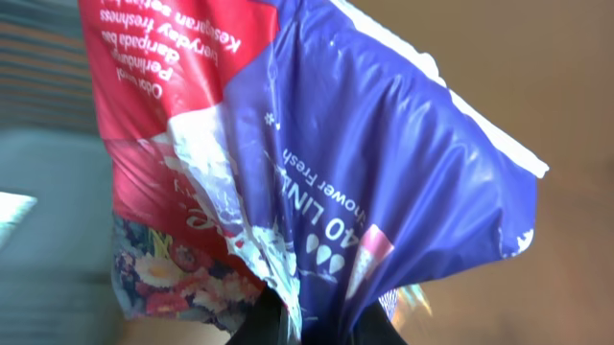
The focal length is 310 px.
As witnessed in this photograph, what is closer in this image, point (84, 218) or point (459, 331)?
point (84, 218)

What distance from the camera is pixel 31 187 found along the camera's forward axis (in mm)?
444

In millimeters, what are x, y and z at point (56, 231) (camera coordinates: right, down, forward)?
(-356, 82, 435)

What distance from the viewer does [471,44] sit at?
531 mm

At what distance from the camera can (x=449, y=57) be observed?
55.8 cm

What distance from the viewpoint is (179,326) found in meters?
0.46

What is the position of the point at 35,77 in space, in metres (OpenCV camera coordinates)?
(-0.327, -0.115, 0.368)

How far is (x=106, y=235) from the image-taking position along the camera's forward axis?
1.479 feet

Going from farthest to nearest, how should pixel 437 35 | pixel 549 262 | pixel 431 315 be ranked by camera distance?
1. pixel 549 262
2. pixel 431 315
3. pixel 437 35

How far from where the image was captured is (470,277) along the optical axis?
0.64 metres

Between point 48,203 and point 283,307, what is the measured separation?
1.735ft

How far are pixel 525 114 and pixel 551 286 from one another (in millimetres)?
391

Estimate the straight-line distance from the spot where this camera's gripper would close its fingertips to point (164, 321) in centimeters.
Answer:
46.0

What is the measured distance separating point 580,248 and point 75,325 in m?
1.04

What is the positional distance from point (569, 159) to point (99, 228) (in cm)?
111.8

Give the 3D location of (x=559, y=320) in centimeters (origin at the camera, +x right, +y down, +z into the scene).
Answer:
(54.3, 31.9, 66.7)

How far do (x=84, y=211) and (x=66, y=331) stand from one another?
0.522ft

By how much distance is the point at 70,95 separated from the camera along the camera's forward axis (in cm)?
39.8

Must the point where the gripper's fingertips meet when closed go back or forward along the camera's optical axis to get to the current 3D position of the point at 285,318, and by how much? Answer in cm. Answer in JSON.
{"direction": "back", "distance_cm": 3.3}

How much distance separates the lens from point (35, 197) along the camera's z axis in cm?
44.1

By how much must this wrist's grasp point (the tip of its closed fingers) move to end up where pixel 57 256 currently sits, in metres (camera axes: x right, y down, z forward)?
(-0.346, 0.081, 0.330)

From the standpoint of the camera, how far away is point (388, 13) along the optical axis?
48.6 cm

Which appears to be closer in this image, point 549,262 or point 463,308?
point 463,308

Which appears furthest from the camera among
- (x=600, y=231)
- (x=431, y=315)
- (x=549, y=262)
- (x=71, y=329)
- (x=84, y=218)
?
(x=600, y=231)

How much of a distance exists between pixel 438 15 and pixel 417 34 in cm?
4.0

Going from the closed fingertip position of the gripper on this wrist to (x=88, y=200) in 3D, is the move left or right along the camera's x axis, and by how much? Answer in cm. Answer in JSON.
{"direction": "left", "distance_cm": 32.7}

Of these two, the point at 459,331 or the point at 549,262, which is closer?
the point at 459,331
